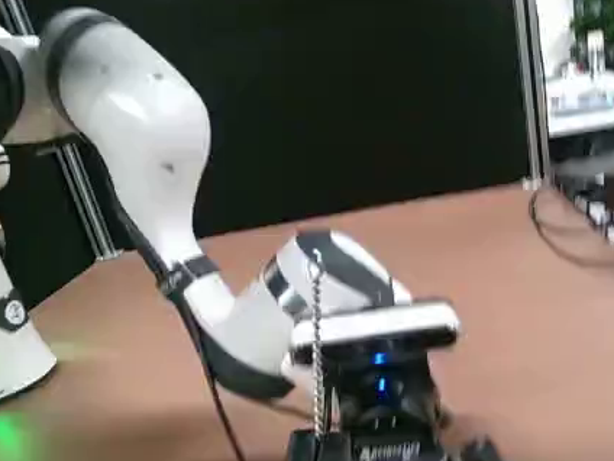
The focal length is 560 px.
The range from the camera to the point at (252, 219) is 1.53 m.
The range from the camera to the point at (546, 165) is 1.35 m.
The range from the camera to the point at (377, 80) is 1.36 m.
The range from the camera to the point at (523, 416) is 0.57 m.
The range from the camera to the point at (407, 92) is 1.36 m.
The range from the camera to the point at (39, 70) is 0.56 m.
